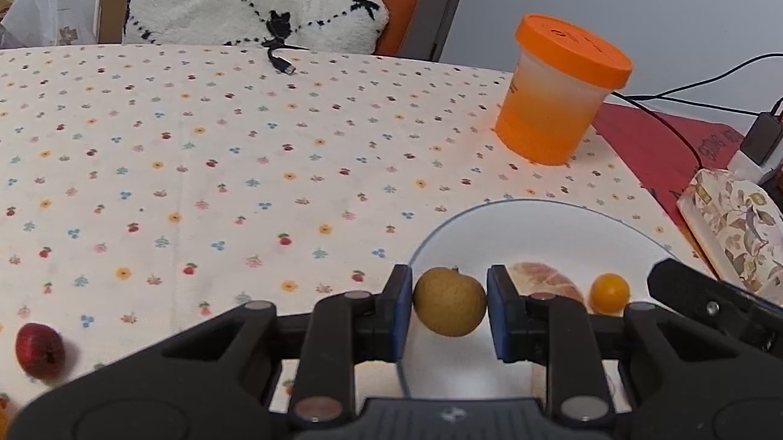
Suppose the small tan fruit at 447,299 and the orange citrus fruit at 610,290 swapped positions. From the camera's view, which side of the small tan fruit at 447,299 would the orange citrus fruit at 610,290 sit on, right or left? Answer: left
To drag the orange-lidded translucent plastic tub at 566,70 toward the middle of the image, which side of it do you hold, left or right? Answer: left
